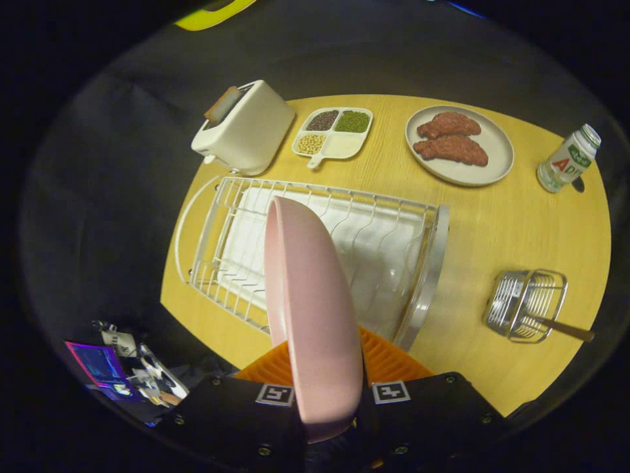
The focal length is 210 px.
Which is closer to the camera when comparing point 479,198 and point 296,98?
point 479,198

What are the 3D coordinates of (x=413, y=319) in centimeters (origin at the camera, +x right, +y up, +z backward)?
(8.6, -8.5, -16.3)

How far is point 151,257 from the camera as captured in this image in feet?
2.686

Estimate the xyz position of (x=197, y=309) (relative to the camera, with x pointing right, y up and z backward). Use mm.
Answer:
(-311, -211, -469)

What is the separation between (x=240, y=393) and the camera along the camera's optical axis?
57mm

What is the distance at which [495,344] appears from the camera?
0.193 m

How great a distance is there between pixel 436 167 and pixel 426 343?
324 millimetres

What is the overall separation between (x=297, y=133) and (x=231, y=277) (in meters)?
0.394

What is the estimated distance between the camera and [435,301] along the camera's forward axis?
262mm

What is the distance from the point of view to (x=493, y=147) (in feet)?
0.842

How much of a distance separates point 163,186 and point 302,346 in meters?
1.036

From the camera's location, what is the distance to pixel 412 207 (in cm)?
30.4

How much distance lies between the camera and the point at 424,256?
27.5 centimetres

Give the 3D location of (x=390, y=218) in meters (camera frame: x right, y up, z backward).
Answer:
(0.116, 0.033, -0.317)

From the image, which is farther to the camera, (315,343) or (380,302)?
(380,302)

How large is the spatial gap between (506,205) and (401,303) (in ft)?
0.834

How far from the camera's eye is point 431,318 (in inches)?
10.08

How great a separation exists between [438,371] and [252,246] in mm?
425

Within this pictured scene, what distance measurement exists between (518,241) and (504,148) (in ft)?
0.646

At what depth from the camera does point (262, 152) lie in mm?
424

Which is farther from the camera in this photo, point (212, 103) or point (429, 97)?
point (212, 103)

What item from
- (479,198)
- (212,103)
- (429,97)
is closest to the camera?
(479,198)

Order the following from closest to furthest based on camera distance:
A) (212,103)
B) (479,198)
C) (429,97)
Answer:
(479,198)
(429,97)
(212,103)
